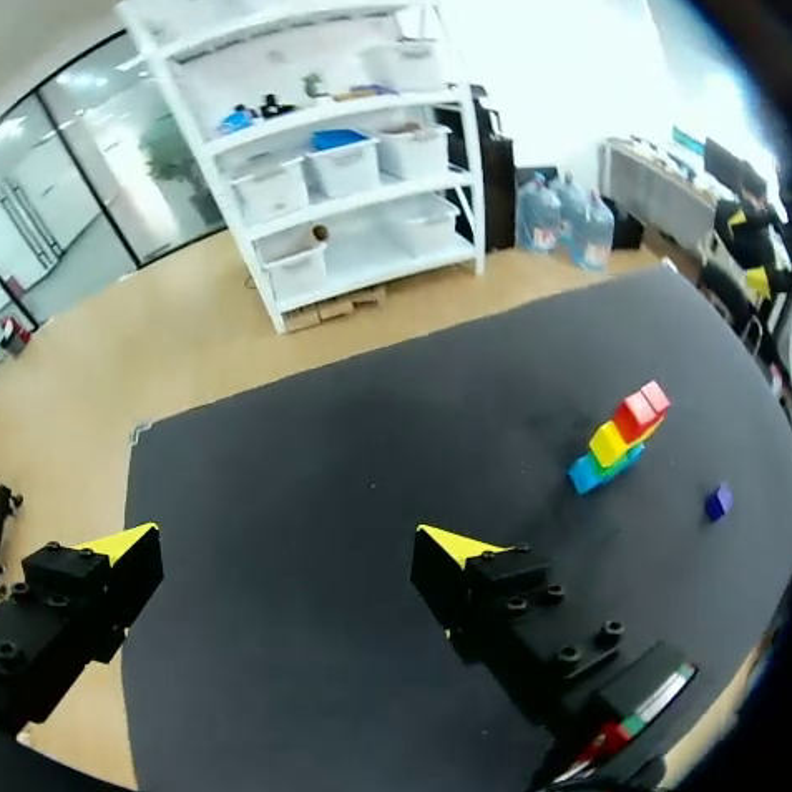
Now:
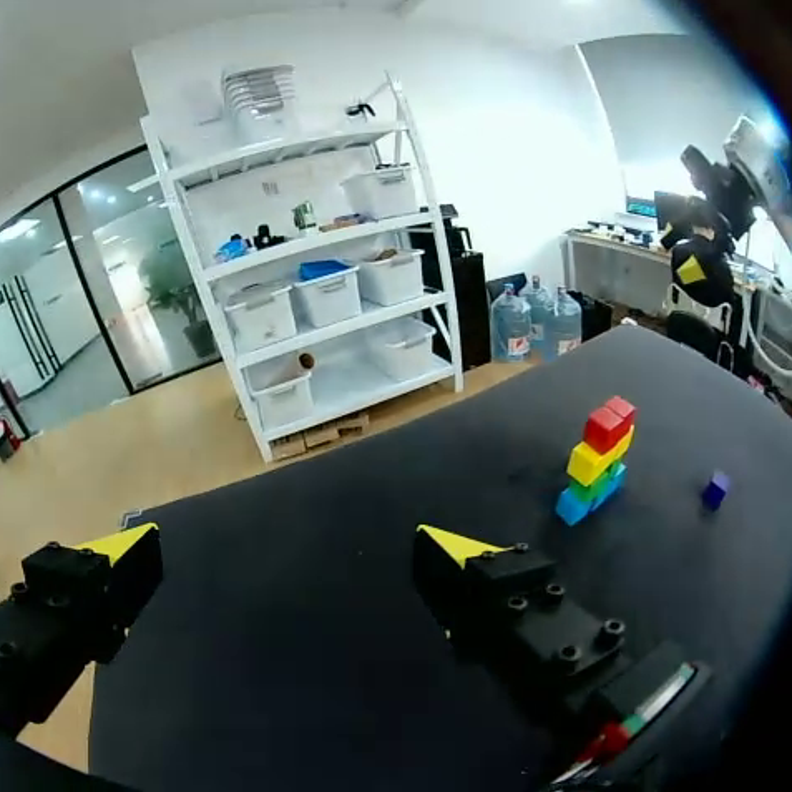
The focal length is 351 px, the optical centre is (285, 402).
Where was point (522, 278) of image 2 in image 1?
[553, 171]
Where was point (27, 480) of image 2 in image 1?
[41, 373]
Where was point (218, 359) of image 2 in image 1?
[226, 227]
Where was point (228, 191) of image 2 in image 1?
[228, 62]
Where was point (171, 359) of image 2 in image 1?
[179, 228]
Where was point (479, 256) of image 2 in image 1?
[508, 142]
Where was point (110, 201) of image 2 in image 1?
[99, 84]
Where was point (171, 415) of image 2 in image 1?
[181, 287]
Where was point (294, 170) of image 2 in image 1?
[303, 38]
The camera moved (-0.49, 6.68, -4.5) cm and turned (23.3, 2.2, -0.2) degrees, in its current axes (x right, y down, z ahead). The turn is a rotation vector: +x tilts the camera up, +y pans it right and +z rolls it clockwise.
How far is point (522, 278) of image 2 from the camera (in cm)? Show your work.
Same point in image 1: (553, 171)
Lens distortion: too large to triangulate
Estimated depth ≈ 196.4 cm
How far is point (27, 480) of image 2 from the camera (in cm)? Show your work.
Same point in image 1: (41, 373)
Lens distortion: too large to triangulate
Estimated depth ≈ 228.8 cm
